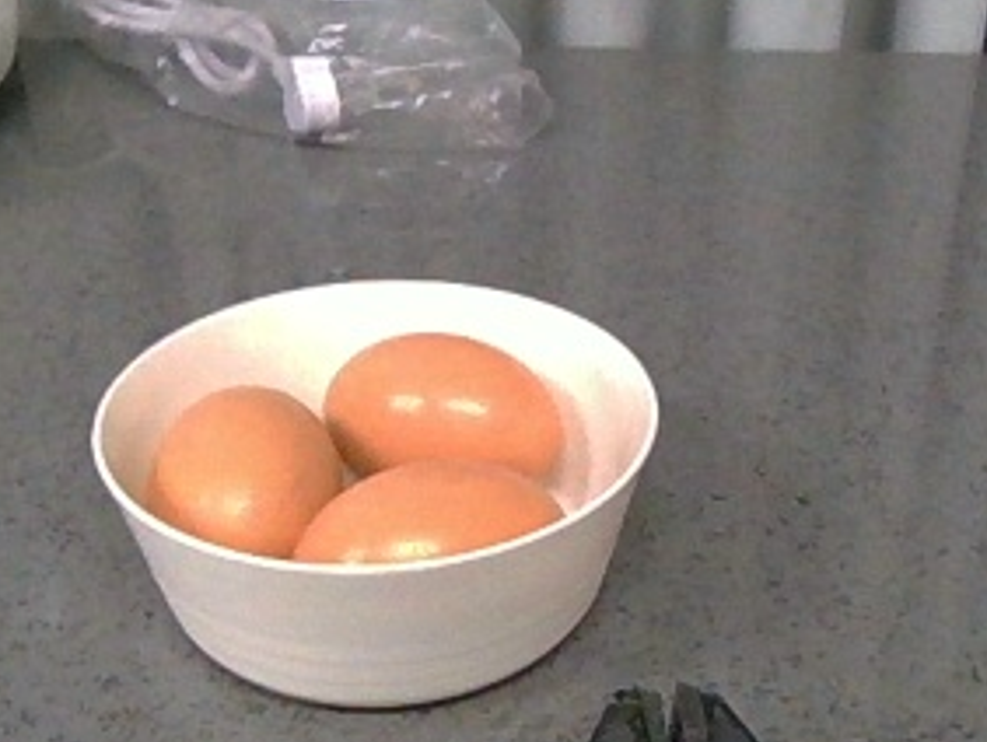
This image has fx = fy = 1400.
### Which side should I shove the plastic bag @ (250, 33) from, left or right, so it slides out of the frame across the more distant side edge?
left

### Pulling the plastic bag @ (250, 33) to centre it in the picture: is the trailing edge its left or right side?
left

